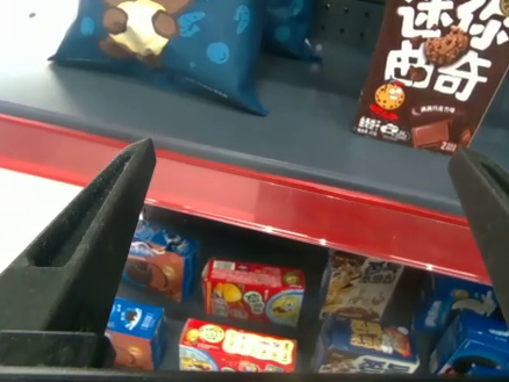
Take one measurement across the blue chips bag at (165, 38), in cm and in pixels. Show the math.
Physical size ≈ 17.0 cm
Endpoints: (64, 37), (261, 39)
Apparent size = √((261 - 64)² + (39 - 37)²) = 197 px
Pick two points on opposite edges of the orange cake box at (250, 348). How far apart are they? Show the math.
Physical size ≈ 15.3 cm
Endpoints: (179, 343), (295, 352)
Apparent size = √((295 - 179)² + (352 - 343)²) = 116 px
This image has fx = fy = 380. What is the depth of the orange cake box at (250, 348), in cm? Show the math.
Distance from the camera = focal length · physical size / apparent size = 380 · 15.3 / 116 = 50.1 cm
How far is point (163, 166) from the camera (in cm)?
27.9
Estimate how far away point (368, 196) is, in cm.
26.2
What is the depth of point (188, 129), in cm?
29.3
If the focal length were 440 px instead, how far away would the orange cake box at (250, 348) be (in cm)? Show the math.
Distance from the camera = focal length · physical size / apparent size = 440 · 15.3 / 116 = 58.0 cm
